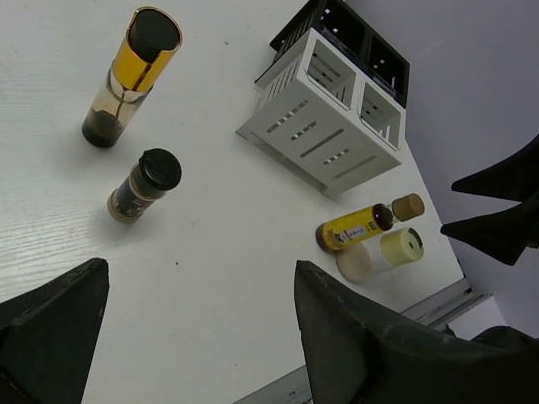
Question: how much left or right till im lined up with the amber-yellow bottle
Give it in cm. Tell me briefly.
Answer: That's 18.2 cm right.

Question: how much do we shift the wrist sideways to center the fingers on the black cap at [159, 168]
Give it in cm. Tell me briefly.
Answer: 4.4 cm left, more or less.

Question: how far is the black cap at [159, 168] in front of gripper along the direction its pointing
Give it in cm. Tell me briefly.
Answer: Roughly 17.9 cm.

